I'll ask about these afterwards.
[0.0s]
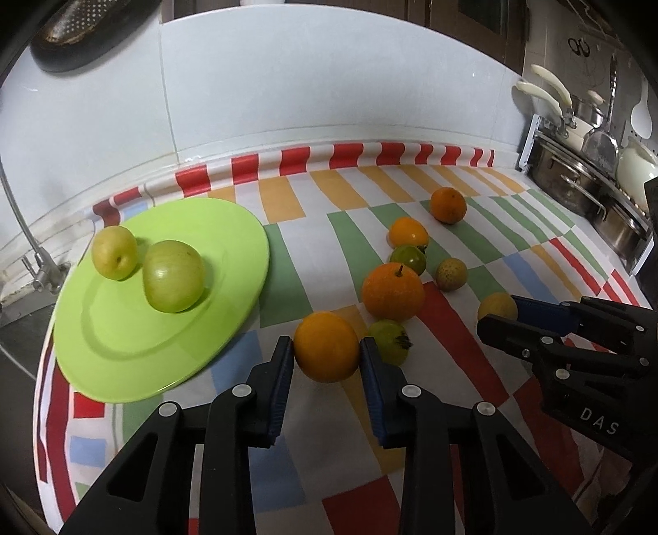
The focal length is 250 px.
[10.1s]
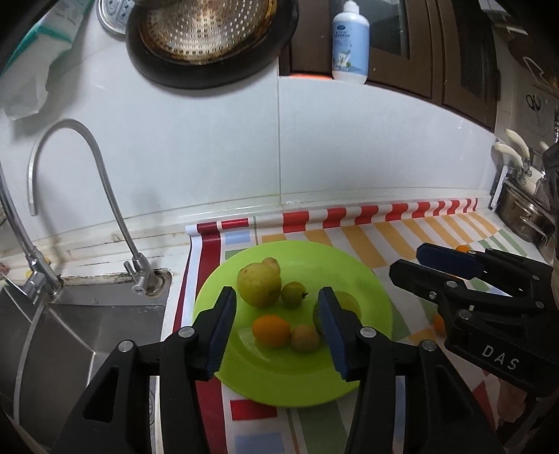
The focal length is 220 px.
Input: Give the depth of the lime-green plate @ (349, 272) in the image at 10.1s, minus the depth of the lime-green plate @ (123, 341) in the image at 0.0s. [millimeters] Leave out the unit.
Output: 125
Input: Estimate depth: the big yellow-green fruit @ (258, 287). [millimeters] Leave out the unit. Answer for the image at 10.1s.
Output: 216
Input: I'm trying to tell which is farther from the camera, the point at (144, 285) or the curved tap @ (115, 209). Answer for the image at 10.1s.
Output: point at (144, 285)
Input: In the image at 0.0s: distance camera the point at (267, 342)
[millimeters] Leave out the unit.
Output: 153
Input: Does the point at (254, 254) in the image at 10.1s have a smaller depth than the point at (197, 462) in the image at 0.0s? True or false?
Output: False
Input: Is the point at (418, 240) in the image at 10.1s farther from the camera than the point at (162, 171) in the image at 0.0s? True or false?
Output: True
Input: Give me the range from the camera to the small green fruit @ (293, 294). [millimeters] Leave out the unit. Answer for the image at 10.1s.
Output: 225
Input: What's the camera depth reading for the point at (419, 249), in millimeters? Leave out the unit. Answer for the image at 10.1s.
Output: 145
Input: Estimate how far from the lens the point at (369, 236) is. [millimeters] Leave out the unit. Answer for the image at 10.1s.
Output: 347
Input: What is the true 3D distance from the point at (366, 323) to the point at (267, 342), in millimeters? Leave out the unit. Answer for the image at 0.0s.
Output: 65
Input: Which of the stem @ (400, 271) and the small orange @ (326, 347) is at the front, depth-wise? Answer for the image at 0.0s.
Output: small orange
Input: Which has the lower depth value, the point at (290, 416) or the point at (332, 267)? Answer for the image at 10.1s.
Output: point at (290, 416)
